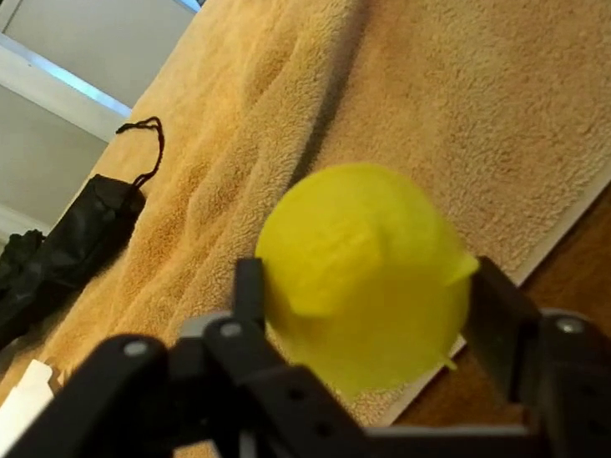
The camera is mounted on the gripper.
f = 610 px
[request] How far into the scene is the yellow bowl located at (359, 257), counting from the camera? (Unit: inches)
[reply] 5.6
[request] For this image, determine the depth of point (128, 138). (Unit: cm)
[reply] 64.9
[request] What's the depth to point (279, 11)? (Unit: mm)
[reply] 428
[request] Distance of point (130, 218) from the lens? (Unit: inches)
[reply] 20.4
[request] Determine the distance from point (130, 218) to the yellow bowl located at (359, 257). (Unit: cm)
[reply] 41.0
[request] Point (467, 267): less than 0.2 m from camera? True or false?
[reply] true
